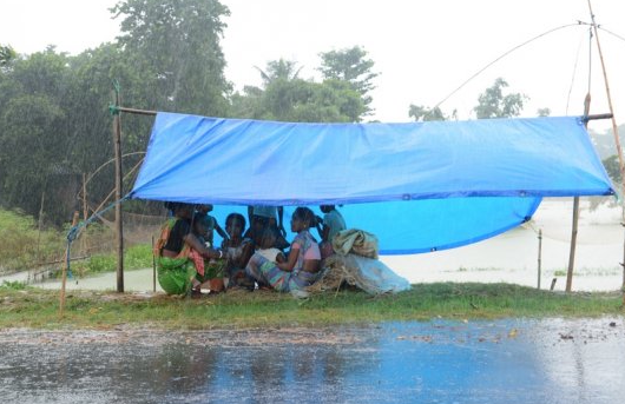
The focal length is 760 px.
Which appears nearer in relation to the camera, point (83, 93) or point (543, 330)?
point (543, 330)

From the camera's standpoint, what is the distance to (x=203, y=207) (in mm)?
9308

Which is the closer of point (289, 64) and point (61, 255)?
point (61, 255)

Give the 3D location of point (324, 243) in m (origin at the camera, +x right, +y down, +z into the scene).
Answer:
(0.15, 0.51, 9.30)

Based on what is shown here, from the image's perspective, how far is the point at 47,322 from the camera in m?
7.98

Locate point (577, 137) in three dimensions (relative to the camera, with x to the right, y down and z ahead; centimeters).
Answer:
(316, -77, 898)

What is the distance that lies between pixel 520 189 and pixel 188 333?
3.81 metres

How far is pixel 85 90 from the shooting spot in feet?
83.4

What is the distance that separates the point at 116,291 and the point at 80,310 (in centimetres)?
116

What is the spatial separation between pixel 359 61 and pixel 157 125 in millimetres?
30143

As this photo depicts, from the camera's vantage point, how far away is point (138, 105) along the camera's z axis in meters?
24.5

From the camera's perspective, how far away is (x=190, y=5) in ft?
90.0

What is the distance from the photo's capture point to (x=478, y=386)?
197 inches

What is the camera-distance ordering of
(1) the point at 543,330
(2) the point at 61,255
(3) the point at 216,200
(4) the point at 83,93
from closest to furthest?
1. (1) the point at 543,330
2. (3) the point at 216,200
3. (2) the point at 61,255
4. (4) the point at 83,93

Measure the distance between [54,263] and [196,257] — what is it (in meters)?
7.49

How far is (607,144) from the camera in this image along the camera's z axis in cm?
5743

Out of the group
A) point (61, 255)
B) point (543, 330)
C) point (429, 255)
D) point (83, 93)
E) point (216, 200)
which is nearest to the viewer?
point (543, 330)

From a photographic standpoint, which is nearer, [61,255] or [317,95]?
[61,255]

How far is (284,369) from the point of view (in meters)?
5.62

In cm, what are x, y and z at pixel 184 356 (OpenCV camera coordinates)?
(-103, 124, 613)

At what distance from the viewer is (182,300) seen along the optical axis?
29.1 feet

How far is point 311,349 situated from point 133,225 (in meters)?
12.3

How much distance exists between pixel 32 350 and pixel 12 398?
5.35ft
